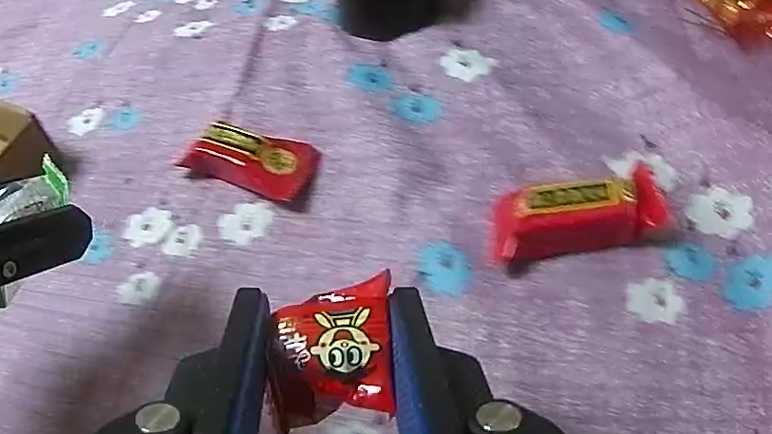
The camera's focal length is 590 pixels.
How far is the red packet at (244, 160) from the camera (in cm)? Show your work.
Actual span ≈ 5.9 cm
Edge pixels: (190, 147), (312, 178)
Span in pixels = √((312 − 190)² + (178 − 147)²) = 126 px
Distance = focal length × actual span / span in pixels = 590 × 5.9 / 126 = 27.6 cm
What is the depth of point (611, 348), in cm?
17.0
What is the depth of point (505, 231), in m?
0.201
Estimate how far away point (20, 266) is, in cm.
15.4
